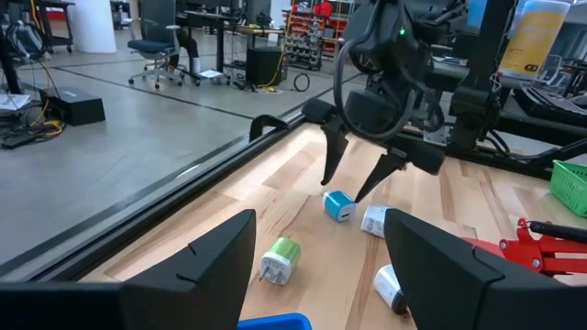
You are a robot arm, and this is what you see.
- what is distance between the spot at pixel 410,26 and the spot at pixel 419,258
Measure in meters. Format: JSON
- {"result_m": 0.294}
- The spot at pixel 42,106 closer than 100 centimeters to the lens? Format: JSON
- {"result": false}
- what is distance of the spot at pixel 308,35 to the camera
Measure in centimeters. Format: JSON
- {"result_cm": 493.7}
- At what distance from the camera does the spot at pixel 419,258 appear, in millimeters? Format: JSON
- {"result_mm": 82}
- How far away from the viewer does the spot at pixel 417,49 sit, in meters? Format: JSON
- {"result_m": 0.332}
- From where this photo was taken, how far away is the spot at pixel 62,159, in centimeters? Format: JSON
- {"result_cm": 202.8}
